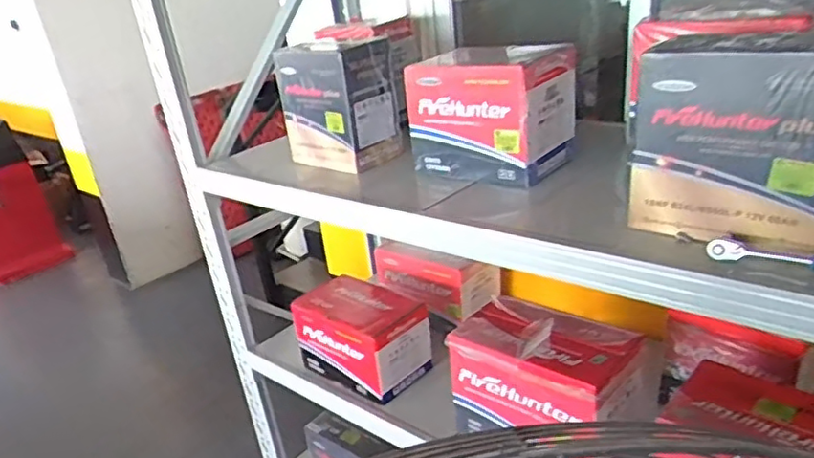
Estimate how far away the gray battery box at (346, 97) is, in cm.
130.0
